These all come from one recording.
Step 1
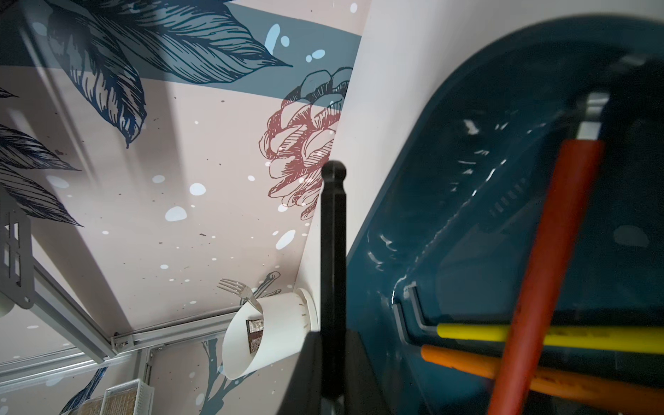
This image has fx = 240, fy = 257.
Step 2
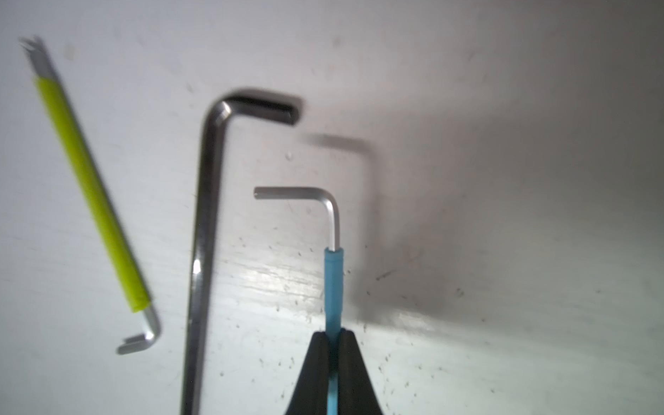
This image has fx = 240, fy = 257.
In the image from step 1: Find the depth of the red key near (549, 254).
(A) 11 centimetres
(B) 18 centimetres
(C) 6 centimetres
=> (A) 11 centimetres
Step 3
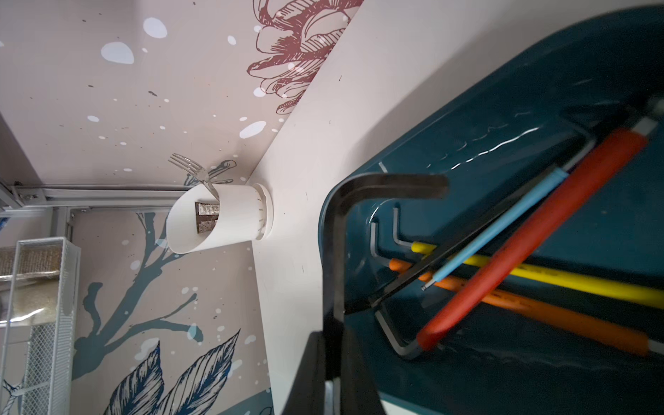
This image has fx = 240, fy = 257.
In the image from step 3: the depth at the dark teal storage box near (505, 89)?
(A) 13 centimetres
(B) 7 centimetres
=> (A) 13 centimetres
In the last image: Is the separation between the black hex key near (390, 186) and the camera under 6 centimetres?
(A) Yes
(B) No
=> (B) No
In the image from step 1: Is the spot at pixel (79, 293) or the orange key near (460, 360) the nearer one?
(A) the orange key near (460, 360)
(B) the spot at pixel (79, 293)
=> (A) the orange key near (460, 360)
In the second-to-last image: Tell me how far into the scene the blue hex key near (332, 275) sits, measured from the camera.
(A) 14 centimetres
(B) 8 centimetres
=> (B) 8 centimetres
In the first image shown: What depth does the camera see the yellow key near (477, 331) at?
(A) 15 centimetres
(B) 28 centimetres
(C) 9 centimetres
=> (A) 15 centimetres
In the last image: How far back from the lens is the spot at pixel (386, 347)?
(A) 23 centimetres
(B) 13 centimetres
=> (A) 23 centimetres
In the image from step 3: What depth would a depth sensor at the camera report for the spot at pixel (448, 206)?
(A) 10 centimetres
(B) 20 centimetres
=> (B) 20 centimetres
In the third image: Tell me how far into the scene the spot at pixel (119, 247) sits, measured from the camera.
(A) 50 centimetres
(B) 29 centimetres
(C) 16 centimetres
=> (A) 50 centimetres
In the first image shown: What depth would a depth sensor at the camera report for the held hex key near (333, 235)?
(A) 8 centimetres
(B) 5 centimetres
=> (A) 8 centimetres
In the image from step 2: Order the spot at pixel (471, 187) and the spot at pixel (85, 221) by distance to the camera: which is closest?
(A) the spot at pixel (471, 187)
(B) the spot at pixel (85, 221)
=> (A) the spot at pixel (471, 187)
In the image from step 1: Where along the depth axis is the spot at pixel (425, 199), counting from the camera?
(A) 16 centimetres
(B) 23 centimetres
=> (A) 16 centimetres
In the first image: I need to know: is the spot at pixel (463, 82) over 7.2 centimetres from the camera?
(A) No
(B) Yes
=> (B) Yes
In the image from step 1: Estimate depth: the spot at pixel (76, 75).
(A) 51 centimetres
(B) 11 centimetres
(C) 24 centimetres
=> (C) 24 centimetres
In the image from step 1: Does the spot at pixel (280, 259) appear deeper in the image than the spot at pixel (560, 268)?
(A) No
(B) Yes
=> (B) Yes
